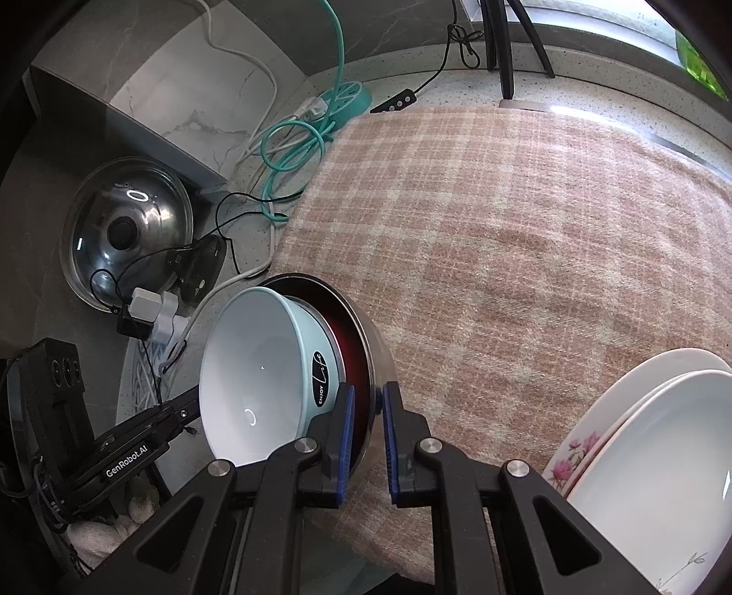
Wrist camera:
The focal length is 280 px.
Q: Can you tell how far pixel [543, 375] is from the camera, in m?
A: 0.149 m
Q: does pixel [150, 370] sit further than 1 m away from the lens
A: no
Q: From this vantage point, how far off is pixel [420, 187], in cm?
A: 22.5 cm
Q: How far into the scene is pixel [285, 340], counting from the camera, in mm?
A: 164 mm
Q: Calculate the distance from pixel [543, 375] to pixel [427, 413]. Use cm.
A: 8.1 cm
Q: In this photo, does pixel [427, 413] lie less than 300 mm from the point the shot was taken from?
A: yes
